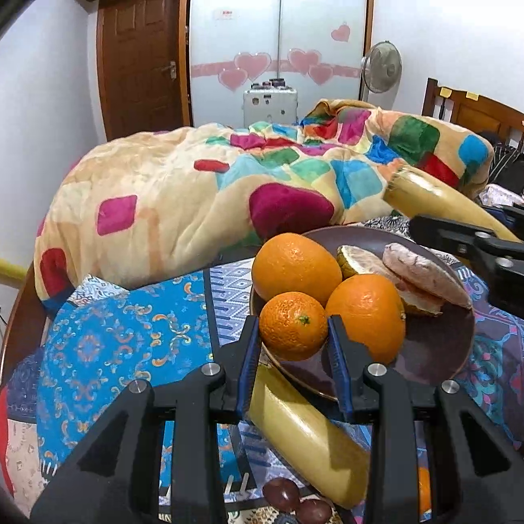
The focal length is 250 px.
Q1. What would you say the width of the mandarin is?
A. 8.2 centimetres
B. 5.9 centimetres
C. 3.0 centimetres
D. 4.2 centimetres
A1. C. 3.0 centimetres

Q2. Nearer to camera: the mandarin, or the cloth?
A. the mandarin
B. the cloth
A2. A. the mandarin

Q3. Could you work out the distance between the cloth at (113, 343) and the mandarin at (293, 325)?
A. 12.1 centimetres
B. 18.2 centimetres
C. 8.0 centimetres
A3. B. 18.2 centimetres

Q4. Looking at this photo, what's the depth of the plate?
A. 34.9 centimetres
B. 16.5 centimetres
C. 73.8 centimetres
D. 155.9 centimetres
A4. B. 16.5 centimetres

